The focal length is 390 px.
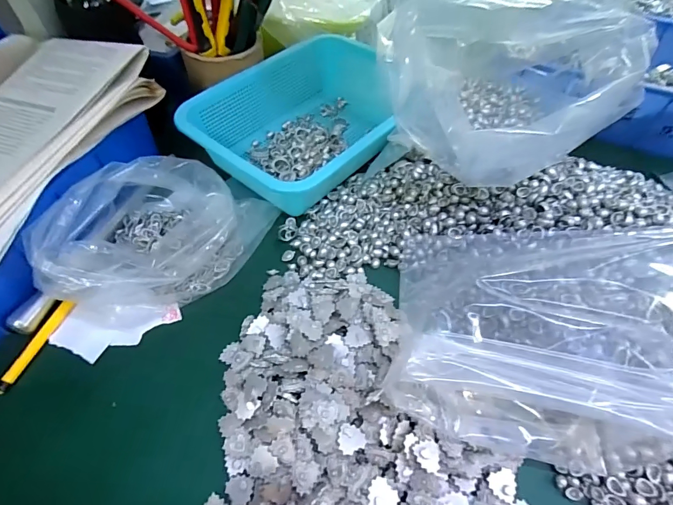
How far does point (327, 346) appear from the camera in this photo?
0.976ft

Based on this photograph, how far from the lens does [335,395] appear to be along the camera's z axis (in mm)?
283

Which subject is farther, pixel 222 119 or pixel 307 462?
pixel 222 119

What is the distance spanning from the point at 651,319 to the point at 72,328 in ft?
1.547

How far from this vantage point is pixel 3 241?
27.2 centimetres

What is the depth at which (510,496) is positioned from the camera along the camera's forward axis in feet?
0.851

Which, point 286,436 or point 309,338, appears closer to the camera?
point 286,436

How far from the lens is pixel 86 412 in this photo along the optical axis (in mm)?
315

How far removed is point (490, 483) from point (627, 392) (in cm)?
10.7

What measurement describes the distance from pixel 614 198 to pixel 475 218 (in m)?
0.119

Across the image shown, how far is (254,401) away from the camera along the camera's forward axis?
287mm

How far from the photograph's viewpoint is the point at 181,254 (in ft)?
1.171

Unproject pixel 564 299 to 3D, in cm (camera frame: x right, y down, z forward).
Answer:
(18.2, 3.7, 31.1)

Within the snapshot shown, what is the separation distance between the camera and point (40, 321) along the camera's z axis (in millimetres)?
333

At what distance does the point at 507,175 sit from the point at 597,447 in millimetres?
235

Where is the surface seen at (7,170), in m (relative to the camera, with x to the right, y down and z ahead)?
(-0.245, -0.061, 0.290)

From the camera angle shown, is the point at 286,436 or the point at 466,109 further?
the point at 466,109

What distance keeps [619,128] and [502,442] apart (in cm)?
43.4

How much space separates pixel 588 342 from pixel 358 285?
19.0 centimetres

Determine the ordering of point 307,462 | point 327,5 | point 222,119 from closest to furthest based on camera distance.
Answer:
point 307,462 → point 222,119 → point 327,5

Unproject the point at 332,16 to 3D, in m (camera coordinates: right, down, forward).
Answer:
(-0.005, -0.317, 0.523)

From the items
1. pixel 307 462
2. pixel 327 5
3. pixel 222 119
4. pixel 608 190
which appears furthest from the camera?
pixel 327 5

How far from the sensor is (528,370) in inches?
9.42
